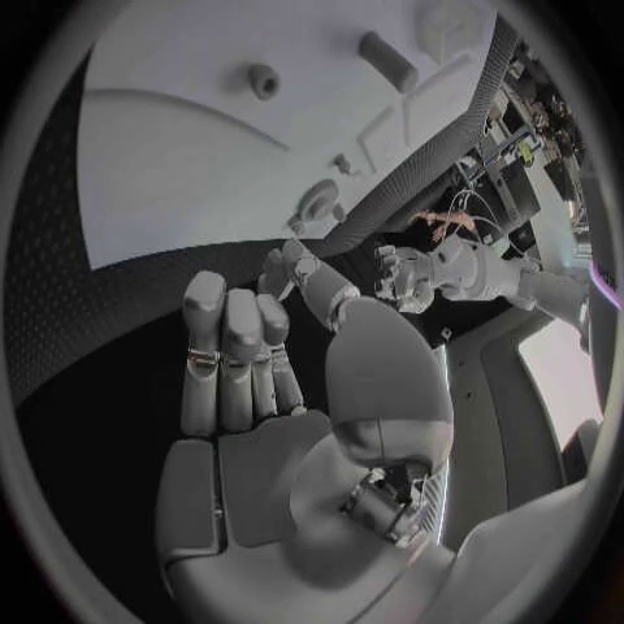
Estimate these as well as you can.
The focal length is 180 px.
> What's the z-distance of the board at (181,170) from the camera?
82 mm
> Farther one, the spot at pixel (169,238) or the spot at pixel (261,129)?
the spot at pixel (169,238)
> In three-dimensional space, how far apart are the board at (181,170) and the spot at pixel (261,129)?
58 mm
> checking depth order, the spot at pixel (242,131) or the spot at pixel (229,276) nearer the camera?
the spot at pixel (242,131)
